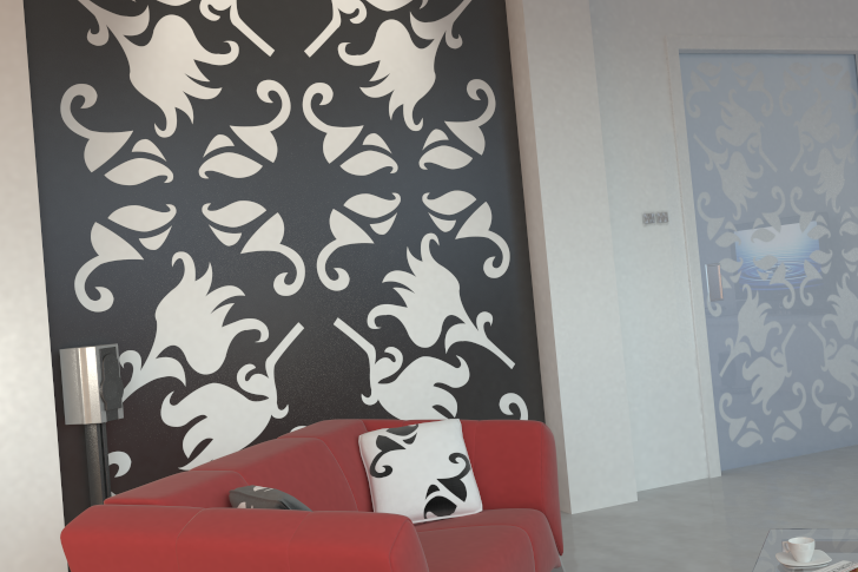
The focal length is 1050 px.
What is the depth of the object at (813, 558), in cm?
316.6
